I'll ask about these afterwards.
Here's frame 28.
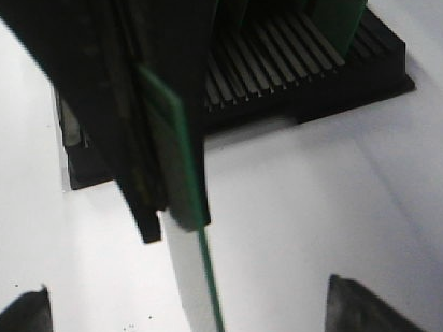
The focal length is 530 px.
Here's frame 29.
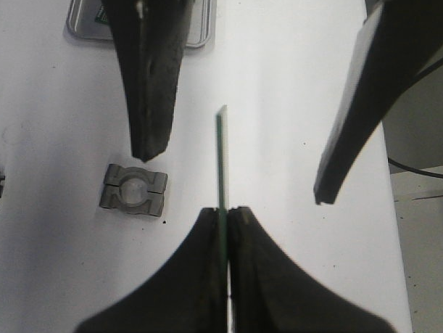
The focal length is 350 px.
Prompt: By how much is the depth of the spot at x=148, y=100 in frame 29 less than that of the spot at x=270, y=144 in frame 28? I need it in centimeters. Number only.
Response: 28.0

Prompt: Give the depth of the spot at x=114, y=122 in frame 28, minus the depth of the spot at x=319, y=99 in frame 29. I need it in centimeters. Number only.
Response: -25.1

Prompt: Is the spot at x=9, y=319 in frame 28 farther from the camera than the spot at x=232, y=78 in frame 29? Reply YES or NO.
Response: NO

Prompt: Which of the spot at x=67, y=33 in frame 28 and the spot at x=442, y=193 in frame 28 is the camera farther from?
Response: spot at x=442, y=193 in frame 28

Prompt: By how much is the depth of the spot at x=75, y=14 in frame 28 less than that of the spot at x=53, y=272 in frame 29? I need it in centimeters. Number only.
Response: 19.4

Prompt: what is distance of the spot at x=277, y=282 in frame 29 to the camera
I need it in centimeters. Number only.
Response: 7.5

